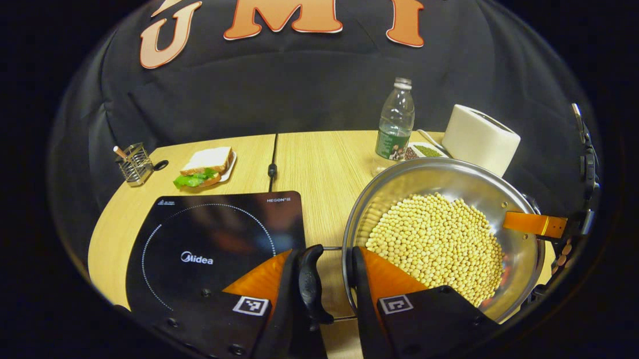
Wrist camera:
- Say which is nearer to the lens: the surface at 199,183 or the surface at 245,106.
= surface at 199,183
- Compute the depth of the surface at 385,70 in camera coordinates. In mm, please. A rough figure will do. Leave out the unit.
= 470
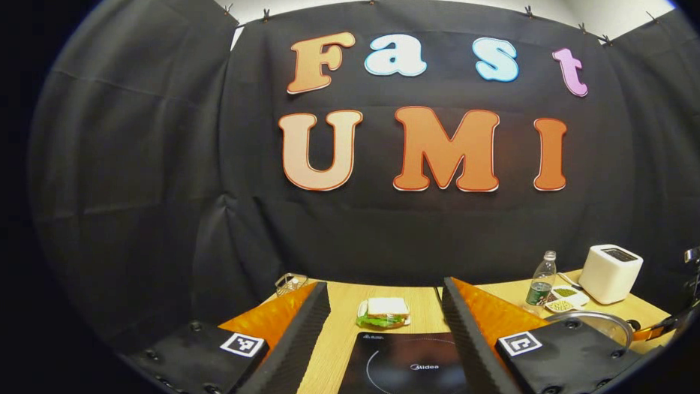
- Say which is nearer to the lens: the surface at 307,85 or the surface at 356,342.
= surface at 356,342
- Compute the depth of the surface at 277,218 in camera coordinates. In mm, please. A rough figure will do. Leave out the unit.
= 895
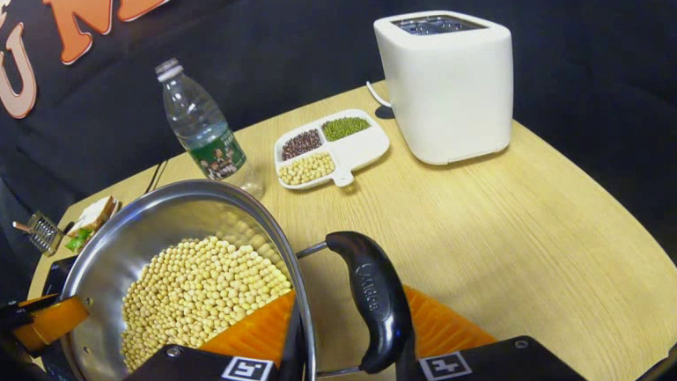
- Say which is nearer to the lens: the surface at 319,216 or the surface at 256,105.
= surface at 319,216
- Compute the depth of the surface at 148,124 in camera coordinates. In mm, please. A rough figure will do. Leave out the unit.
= 527
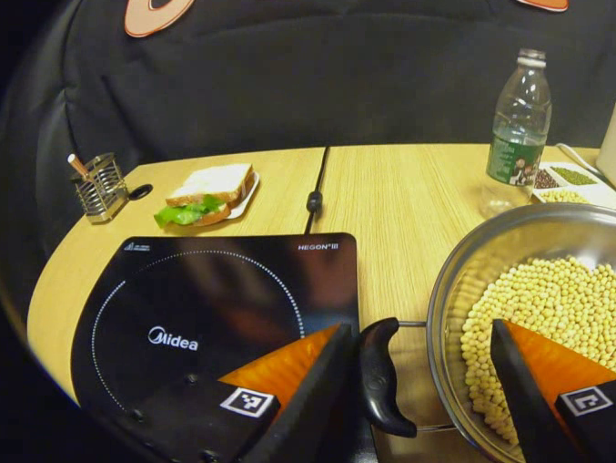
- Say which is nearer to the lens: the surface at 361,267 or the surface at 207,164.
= surface at 361,267
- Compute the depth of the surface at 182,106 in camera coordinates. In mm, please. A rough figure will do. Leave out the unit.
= 597
